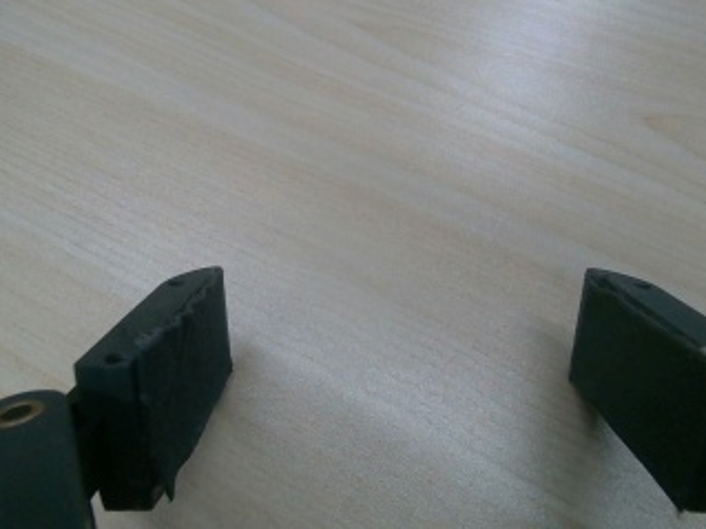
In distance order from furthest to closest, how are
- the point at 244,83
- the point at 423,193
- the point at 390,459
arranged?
the point at 244,83, the point at 423,193, the point at 390,459

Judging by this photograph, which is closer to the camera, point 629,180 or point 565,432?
point 565,432

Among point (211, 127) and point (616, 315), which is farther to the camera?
point (211, 127)

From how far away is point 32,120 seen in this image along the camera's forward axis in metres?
0.140

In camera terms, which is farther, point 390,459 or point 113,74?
point 113,74

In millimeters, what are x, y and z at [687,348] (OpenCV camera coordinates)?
(44, 11, 63)

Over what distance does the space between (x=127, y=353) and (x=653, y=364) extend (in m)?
0.073

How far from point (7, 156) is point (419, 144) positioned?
11.5cm

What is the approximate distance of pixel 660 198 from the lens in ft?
0.416

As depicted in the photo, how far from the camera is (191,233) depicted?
121mm

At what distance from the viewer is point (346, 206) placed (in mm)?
125

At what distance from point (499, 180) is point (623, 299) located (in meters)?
0.061

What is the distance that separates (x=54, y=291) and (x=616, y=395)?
0.393ft

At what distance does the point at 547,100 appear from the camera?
14.4 centimetres

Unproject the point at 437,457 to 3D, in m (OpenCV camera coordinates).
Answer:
(0.017, 0.038, 0.096)

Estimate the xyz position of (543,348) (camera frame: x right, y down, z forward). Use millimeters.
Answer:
(42, 19, 107)

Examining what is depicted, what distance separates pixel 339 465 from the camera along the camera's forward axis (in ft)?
0.312

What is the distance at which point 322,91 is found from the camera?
14.6cm

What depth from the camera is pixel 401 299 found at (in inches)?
4.42

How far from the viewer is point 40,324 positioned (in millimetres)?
109

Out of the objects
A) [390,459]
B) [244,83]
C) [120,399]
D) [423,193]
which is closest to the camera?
[120,399]

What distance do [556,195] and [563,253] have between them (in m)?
0.018
